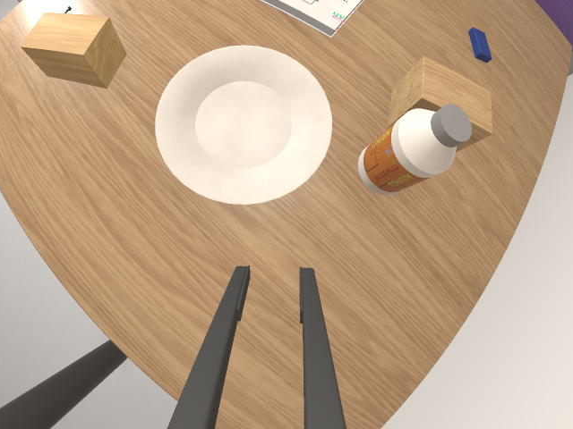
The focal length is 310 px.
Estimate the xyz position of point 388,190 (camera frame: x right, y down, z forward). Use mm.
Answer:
(101, -24, 294)

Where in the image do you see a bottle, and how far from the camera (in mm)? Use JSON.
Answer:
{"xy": [414, 148], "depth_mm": 217}

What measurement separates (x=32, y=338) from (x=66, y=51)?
45.09 inches

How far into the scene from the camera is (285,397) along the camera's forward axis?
269 millimetres

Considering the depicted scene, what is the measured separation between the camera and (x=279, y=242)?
290mm

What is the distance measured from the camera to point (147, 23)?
0.986ft

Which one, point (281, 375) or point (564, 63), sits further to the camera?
point (564, 63)

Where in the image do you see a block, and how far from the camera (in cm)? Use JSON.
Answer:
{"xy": [440, 91], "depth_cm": 25.5}

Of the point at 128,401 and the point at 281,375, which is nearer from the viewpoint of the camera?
the point at 281,375

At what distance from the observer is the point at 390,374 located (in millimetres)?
288

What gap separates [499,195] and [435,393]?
0.280 meters

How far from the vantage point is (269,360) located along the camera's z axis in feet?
0.895

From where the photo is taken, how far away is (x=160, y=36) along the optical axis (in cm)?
30.1

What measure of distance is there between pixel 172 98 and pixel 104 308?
21.8 cm

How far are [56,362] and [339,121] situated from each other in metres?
1.224

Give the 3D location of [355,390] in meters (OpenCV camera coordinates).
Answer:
(0.072, 0.184, 0.280)

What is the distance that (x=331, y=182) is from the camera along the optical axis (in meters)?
0.306

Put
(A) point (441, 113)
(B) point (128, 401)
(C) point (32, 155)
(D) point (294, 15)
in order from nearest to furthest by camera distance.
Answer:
1. (A) point (441, 113)
2. (C) point (32, 155)
3. (D) point (294, 15)
4. (B) point (128, 401)

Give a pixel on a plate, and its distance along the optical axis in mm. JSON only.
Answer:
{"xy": [243, 124], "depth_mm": 296}

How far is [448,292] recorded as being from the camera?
0.310 metres
